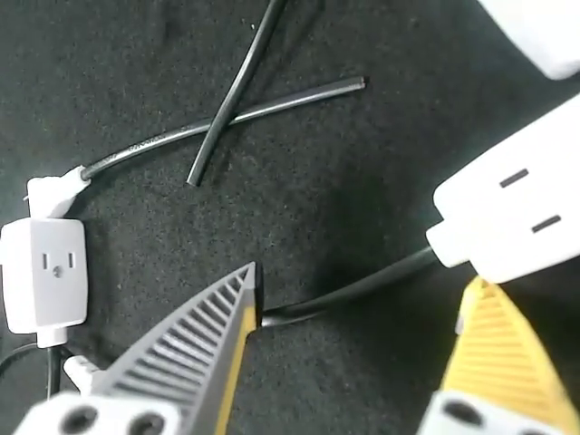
depth of the spot at pixel <255, 254>	15.0 cm
deeper of the spot at pixel <268, 55> and the spot at pixel <122, 345>	the spot at pixel <122, 345>
more remote of the spot at pixel <568, 355> and the spot at pixel <358, 71>	the spot at pixel <358, 71>
dist the spot at pixel <358, 71> to the spot at pixel <255, 254>	7.2 cm
